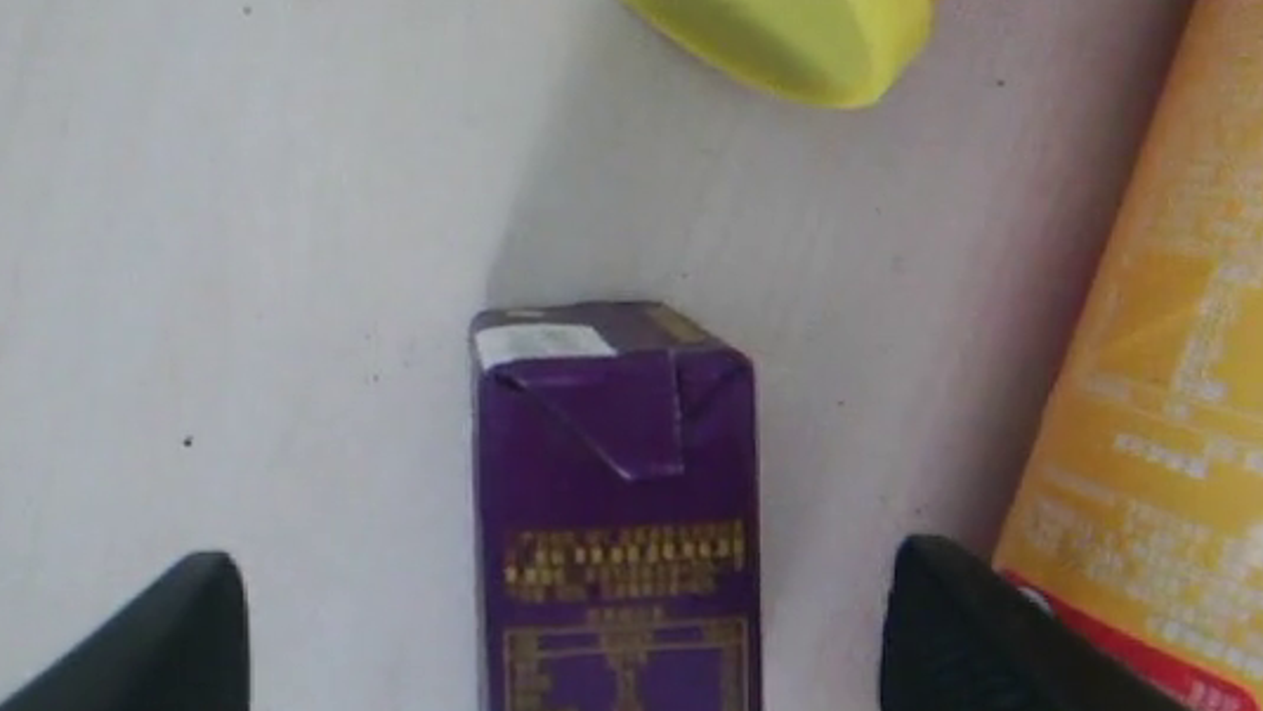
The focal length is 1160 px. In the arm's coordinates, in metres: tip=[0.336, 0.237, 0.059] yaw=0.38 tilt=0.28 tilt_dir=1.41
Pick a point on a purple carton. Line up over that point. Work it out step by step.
Purple carton: pixel (614, 412)
Where the gripper would land: (551, 585)
Error right in the picture ≈ 0.007 m
Error up in the picture ≈ 0.020 m
Picture right, in the arm's axes = (cos(yaw), sin(yaw)) = (cos(0.38), sin(0.38)) = (0.929, 0.371)
Picture up, in the arm's axes = (-sin(yaw), cos(yaw)) = (-0.371, 0.929)
Move = error right · picture right + error up · picture up = 0.007 · (0.929, 0.371) + 0.020 · (-0.371, 0.929) = (-0.001, 0.021) m
Target = tip + move = (0.336, 0.237) + (-0.001, 0.021) = (0.335, 0.258) m
Distance to move = √((-0.001)² + 0.021²) = 0.021 m
Lined up before the move (within 0.02 m)? 0.021 ≥ 0.02, so no
